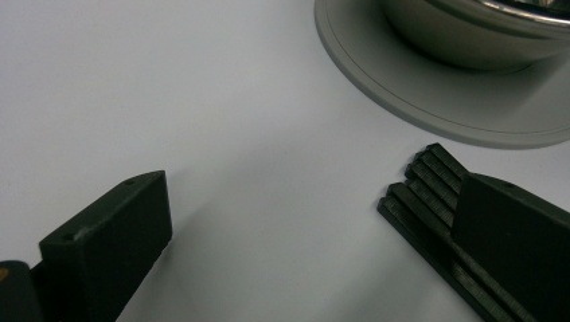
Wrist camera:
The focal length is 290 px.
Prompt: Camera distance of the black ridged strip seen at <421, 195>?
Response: about 10.7 cm

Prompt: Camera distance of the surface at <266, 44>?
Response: about 14.3 cm

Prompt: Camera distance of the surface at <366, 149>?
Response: about 11.9 cm

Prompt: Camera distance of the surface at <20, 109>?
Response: about 11.9 cm

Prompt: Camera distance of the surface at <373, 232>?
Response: about 10.4 cm

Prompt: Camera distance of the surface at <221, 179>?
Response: about 11.0 cm

